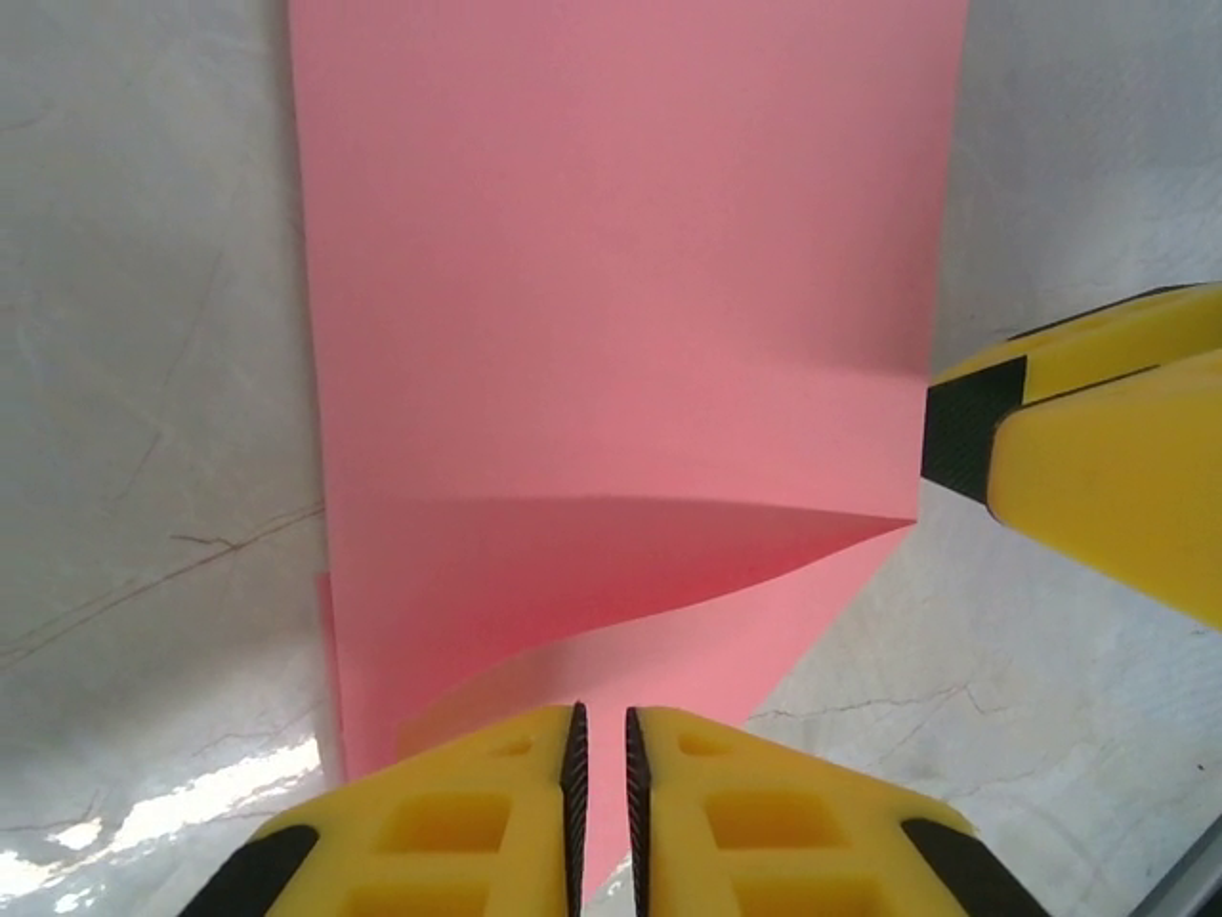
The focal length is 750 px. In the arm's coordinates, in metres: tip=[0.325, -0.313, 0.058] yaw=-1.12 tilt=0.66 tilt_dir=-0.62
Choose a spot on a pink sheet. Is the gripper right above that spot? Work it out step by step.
Pink sheet: at (621, 239)
Spot straight below the gripper: (474, 645)
Error right in the image: about 0.028 m
Error up in the image: about 0.067 m
Image right, in the arm's axes = (cos(yaw), sin(yaw)) = (cos(-1.12), sin(-1.12)) = (0.436, -0.900)
Image up, in the arm's axes = (-sin(yaw), cos(yaw)) = (0.900, 0.436)
Move = error right * image right + error up * image up = 0.028 * (0.436, -0.900) + 0.067 * (0.900, 0.436) = (0.073, 0.004) m
New position = tip + move = (0.325, -0.313) + (0.073, 0.004) = (0.398, -0.309) m
Distance to move = sqrt(0.073^2 + 0.004^2) = 0.073 m
Lined up (within 0.02 m)? 0.073 >= 0.02, so no
